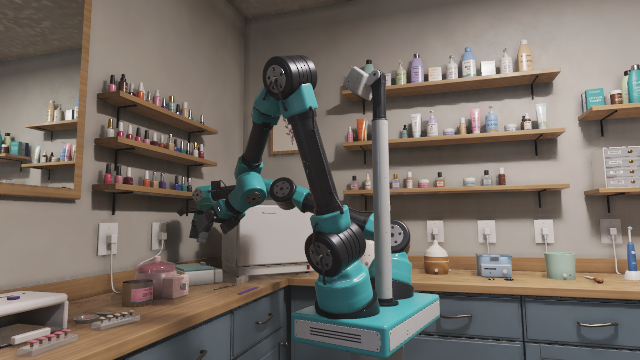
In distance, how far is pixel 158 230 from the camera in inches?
68.03

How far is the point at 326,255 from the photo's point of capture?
3.312ft

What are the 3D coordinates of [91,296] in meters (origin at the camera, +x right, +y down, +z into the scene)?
(-0.808, 0.412, 1.377)

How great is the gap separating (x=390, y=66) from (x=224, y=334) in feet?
5.64

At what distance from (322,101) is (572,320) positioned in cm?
166.9

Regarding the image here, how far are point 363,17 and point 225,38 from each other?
2.795 ft

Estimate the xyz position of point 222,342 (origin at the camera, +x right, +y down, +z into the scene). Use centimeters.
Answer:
(-32.1, 53.5, 128.3)

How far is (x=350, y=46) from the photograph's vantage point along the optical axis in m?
2.39

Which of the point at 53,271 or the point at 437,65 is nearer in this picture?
the point at 53,271

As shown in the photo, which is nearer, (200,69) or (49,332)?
(49,332)

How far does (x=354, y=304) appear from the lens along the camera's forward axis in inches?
40.24

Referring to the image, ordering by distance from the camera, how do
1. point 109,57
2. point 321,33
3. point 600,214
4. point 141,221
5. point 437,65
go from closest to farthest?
1. point 109,57
2. point 141,221
3. point 600,214
4. point 437,65
5. point 321,33

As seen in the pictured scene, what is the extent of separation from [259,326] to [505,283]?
39.97 inches

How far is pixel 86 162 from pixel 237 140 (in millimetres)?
1132

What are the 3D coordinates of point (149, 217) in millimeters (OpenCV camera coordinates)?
(-740, 163, 1691)

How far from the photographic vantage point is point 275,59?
37.67 inches

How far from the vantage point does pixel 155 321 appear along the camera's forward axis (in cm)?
102.7

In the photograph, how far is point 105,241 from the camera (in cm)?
145.2

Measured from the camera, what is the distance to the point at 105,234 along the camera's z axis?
1453 millimetres

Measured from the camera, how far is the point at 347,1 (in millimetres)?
2425

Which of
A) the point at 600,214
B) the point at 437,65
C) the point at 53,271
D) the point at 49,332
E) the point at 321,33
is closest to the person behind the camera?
the point at 49,332

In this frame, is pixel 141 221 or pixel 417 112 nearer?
pixel 141 221

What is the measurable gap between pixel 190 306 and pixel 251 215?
2.119 feet
